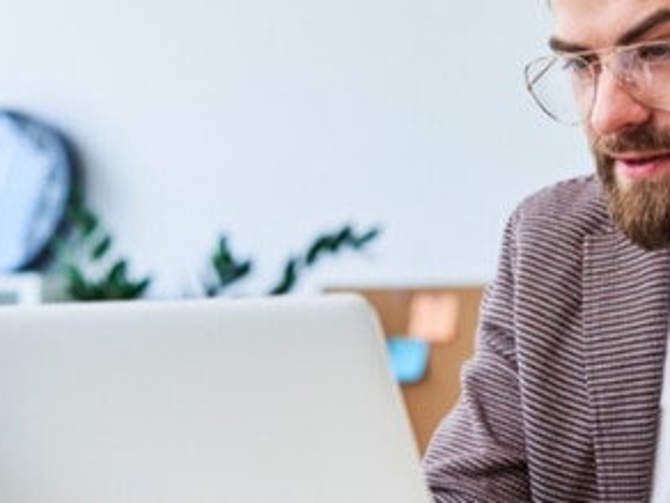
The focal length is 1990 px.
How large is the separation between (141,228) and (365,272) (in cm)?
49

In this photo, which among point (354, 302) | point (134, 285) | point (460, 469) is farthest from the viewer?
point (134, 285)

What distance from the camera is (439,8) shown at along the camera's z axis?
3.87 meters

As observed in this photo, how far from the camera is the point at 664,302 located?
161 centimetres

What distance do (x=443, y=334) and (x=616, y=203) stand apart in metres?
1.90

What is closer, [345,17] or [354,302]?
[354,302]

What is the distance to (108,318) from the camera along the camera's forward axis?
3.33 ft

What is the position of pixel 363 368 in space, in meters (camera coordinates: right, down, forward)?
(0.01, 0.05, 0.91)

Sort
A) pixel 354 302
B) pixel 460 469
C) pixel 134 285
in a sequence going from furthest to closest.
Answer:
pixel 134 285 > pixel 460 469 > pixel 354 302

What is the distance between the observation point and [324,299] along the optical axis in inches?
35.9

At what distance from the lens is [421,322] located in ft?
11.4

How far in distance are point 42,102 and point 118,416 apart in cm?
320

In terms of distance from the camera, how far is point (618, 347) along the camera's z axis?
1596 millimetres

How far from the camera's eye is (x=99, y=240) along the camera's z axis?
3.99m

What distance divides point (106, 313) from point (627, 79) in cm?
63

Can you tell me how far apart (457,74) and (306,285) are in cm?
50

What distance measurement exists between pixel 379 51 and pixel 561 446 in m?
2.39

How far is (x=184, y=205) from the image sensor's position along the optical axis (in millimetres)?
4012

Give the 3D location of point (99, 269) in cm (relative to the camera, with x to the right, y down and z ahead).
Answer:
(-47, 4, 400)

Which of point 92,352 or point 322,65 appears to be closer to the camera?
point 92,352

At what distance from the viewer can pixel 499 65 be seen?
12.5ft

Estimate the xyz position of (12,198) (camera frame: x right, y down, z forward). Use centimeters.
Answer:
(-65, -11, 407)
